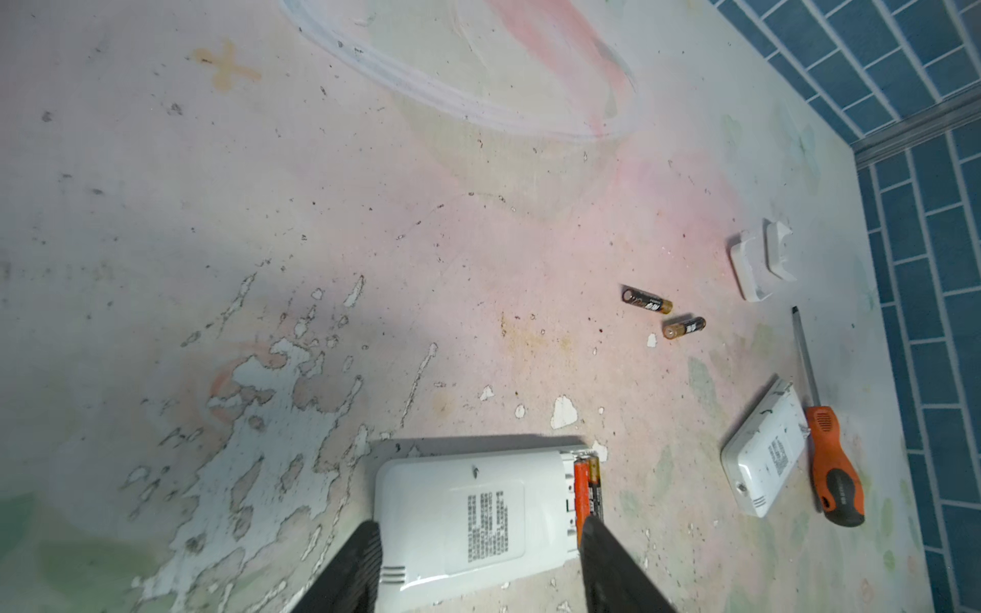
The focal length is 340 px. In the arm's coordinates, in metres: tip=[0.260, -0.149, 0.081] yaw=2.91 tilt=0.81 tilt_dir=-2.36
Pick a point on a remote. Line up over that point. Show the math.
Remote: at (466, 504)
Going straight down, the gripper lands at: (405, 490)
Gap right in the picture ~ 0.028 m
Gap up in the picture ~ -0.008 m
Picture right, in the arm's axes = (cos(yaw), sin(yaw)) = (cos(2.91), sin(2.91)) = (-0.973, 0.230)
Picture up, in the arm's axes = (-sin(yaw), cos(yaw)) = (-0.230, -0.973)
Move = gap right * picture right + gap up * picture up = 0.028 * (-0.973, 0.230) + (-0.008) * (-0.230, -0.973) = (-0.025, 0.014) m
Goal = tip + move = (0.260, -0.149) + (-0.025, 0.014) = (0.235, -0.135) m
Length of the move = sqrt((-0.025)**2 + 0.014**2) = 0.029 m
Lined up already (within 0.02 m)? 0.029 >= 0.02, so no
